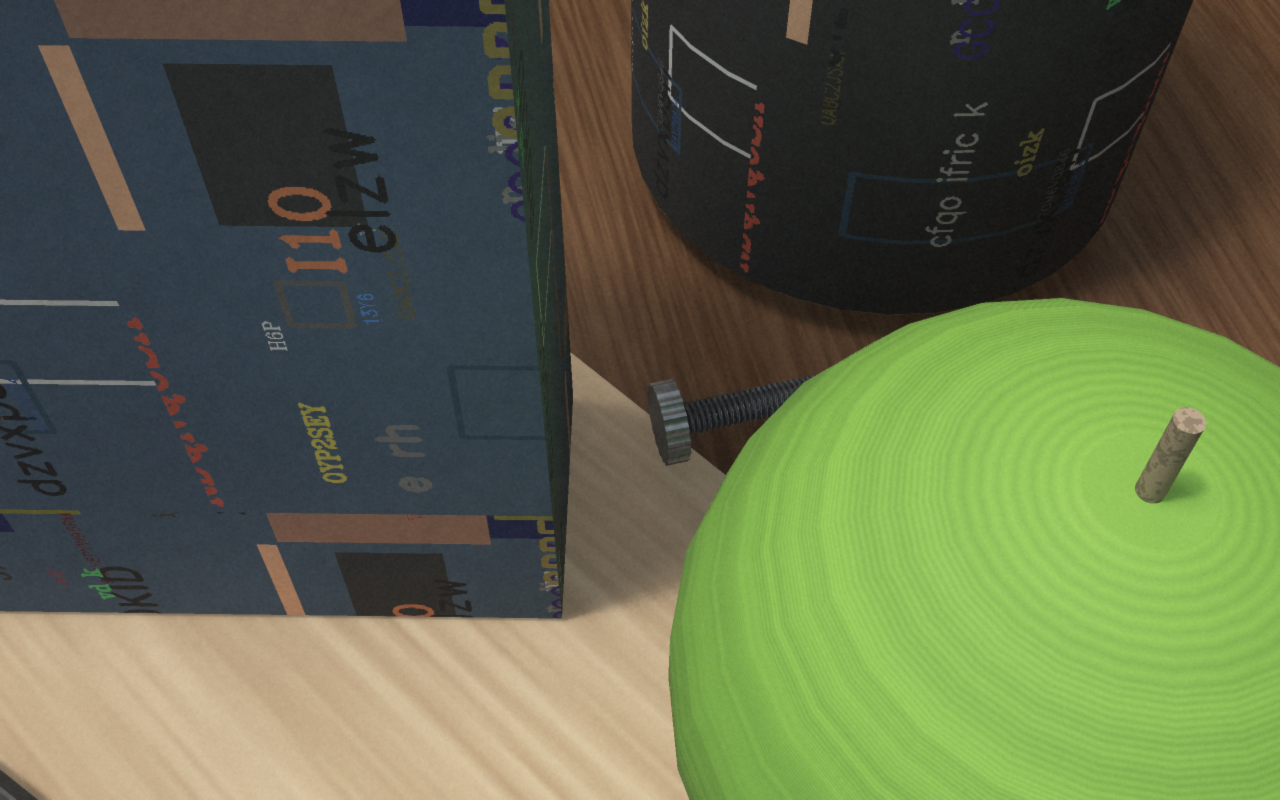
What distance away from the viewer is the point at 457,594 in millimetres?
183

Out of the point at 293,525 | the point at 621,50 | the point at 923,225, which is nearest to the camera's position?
the point at 293,525

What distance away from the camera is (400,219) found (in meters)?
0.12

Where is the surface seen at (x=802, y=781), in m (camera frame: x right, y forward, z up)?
(0.014, 0.119, -0.032)

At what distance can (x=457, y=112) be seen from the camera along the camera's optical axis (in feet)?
0.38

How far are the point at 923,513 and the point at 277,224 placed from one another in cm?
6.2

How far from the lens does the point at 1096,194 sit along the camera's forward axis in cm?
20.9

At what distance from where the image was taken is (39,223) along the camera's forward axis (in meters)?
0.13

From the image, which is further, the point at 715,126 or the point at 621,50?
the point at 621,50

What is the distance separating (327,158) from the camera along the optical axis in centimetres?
11.9

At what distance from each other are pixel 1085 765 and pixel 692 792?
4.4 centimetres

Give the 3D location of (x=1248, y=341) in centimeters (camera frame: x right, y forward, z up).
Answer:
(9.4, 21.8, 0.9)

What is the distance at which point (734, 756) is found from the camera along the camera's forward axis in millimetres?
126

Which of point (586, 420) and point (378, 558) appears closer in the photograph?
point (378, 558)

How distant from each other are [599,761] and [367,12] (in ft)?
0.34

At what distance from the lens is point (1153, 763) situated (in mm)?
108

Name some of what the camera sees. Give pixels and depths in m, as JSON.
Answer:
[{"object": "bolt", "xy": [708, 413], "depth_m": 0.199}]

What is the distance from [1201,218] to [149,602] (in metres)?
0.17
